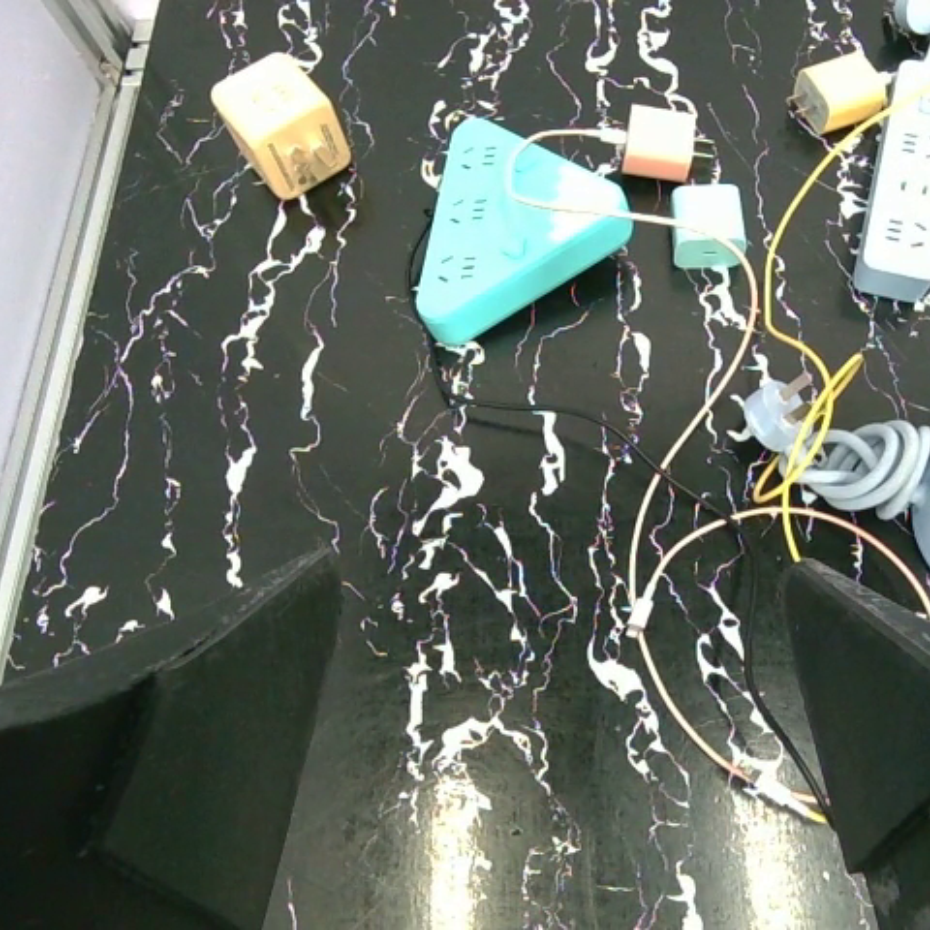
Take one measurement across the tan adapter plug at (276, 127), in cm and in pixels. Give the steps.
True size: about 6.0 cm
Edge pixels: (241, 149), (326, 98)
Apparent size = sqrt((326 - 241)^2 + (149 - 98)^2) = 99 px
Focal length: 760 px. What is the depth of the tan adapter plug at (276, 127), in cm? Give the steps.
Distance from the camera = focal length * true size / apparent size = 760 * 6.0 / 99 = 46.1 cm
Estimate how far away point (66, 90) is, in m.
0.552
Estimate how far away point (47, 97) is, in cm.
53.4
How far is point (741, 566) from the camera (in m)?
0.397
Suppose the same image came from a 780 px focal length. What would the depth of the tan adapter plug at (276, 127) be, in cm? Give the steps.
Distance from the camera = focal length * true size / apparent size = 780 * 6.0 / 99 = 47.3 cm
